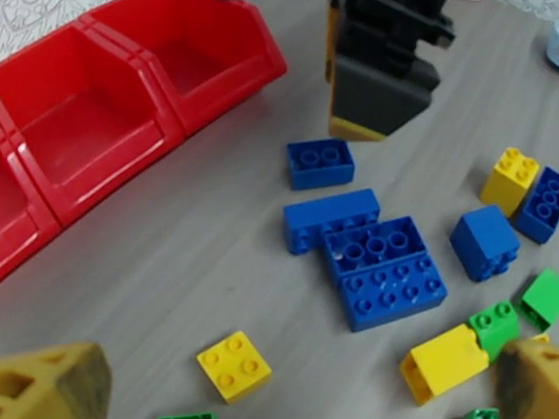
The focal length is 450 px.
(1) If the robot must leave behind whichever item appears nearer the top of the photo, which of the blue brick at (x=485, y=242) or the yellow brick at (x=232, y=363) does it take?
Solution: the yellow brick
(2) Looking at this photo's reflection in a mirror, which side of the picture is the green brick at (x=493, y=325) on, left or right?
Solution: left
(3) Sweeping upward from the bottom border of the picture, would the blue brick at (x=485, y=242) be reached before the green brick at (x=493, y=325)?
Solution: no
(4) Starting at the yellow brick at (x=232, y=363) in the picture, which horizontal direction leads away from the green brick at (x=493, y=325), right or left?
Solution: left
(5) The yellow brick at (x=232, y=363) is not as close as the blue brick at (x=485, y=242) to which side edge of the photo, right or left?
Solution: right
